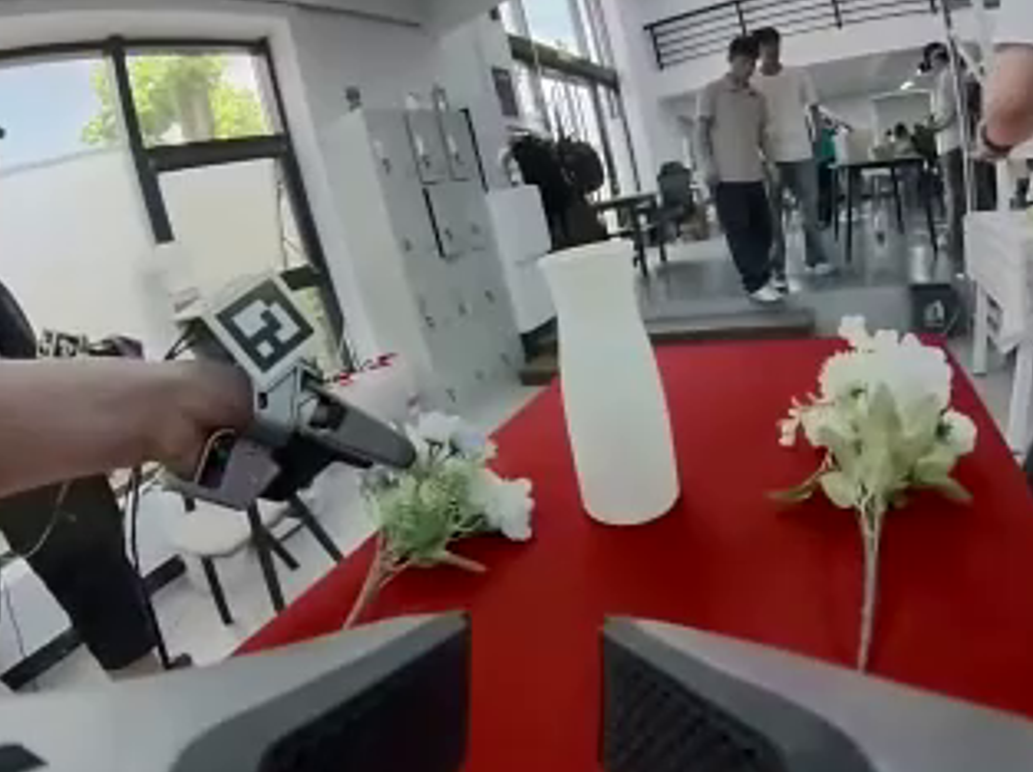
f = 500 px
The physical width of the vase located at (x=612, y=377) comes out to 8.2 centimeters.
The vase located at (x=612, y=377) sits 39.3 centimeters from the camera.
